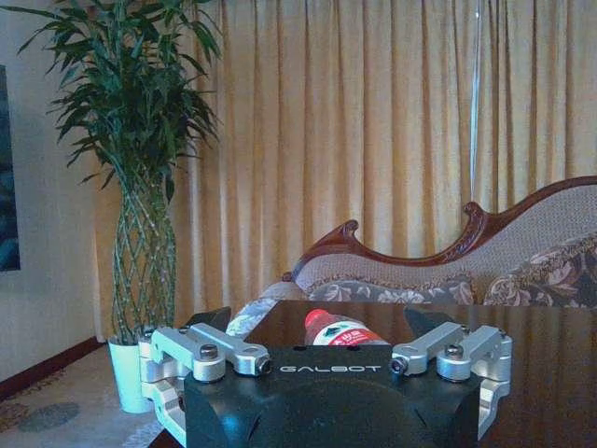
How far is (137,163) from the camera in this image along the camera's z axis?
1.723m

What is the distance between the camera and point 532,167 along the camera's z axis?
7.046 ft

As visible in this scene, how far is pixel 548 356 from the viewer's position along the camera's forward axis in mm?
396

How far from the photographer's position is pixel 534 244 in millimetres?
1577

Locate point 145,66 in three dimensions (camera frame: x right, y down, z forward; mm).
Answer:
(-706, -740, 1656)

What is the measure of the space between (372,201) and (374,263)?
632 millimetres

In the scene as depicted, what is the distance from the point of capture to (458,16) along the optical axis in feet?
6.939

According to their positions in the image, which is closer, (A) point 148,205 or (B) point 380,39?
(A) point 148,205

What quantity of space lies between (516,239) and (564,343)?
1358 millimetres

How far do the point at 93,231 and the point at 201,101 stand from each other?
1.335 m

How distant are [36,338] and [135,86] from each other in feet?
5.101

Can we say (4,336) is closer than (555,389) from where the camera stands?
No

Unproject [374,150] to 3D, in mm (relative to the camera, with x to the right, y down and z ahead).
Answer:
(447, -478, 2233)

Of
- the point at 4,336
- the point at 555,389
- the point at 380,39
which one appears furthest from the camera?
the point at 380,39

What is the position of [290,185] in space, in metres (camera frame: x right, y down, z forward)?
(-0.066, -0.279, 2.330)

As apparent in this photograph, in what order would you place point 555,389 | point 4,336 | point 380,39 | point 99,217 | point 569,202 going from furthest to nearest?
point 99,217, point 380,39, point 4,336, point 569,202, point 555,389

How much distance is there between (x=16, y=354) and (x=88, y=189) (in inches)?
42.78

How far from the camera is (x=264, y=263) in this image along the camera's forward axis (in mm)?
2409

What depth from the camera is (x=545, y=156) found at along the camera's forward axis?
83.71 inches

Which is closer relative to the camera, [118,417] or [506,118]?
[118,417]

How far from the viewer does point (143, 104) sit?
1.660m

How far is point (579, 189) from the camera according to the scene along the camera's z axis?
160.0 cm

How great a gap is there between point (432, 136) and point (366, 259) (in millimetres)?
943
